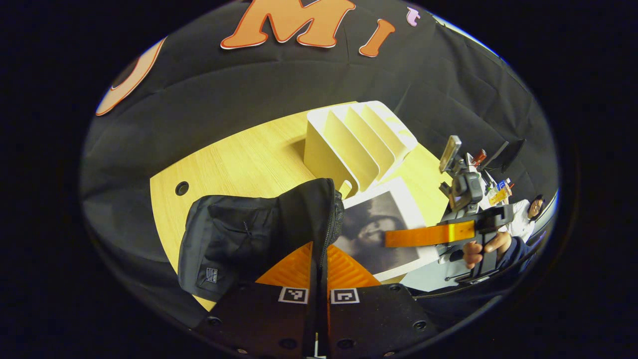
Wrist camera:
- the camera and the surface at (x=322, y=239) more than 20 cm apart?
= no
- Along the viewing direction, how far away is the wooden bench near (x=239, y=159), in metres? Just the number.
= 0.503
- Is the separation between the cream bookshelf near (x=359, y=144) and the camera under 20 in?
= yes
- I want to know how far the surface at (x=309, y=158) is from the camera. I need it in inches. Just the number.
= 18.9
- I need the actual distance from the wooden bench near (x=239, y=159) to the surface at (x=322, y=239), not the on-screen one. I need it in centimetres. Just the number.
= 48.6
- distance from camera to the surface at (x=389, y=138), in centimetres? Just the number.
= 49.6
